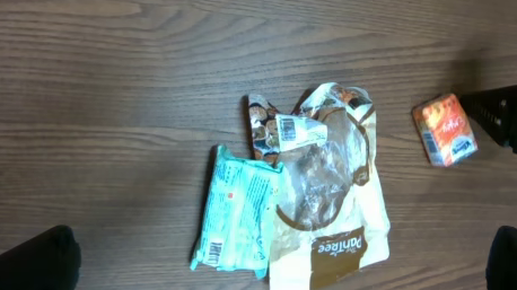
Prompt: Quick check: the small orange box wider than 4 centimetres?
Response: yes

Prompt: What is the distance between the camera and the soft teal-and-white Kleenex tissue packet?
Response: approximately 36 centimetres

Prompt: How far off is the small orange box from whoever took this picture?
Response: approximately 43 centimetres

